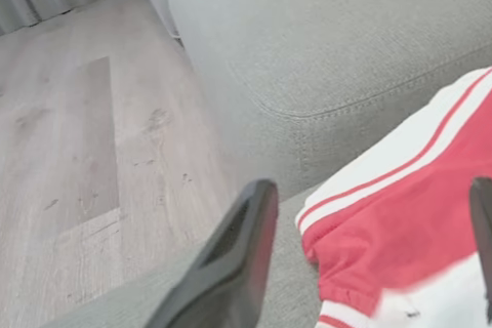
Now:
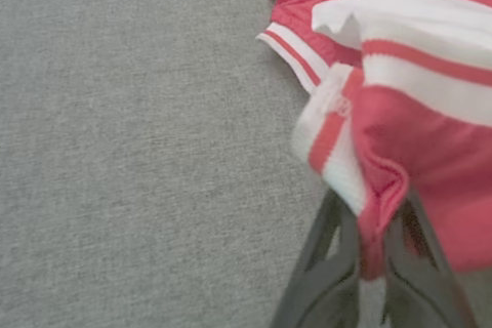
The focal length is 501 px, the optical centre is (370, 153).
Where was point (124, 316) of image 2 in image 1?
out of view
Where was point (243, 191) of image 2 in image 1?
out of view
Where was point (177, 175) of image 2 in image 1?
out of view
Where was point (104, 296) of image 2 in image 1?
out of view
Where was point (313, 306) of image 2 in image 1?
on the gripper
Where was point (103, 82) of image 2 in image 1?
out of view
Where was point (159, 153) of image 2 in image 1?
out of view
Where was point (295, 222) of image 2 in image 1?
out of view
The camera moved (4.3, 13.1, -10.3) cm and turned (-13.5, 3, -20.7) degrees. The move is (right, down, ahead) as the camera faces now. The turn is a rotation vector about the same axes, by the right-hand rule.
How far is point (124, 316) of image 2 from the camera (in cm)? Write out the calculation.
Same point in image 1: out of view, so can't triangulate
Depth by eye ≈ 14.0 cm
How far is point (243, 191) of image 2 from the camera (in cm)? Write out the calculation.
Same point in image 1: out of view, so can't triangulate
Depth by eye ≈ 17.1 cm
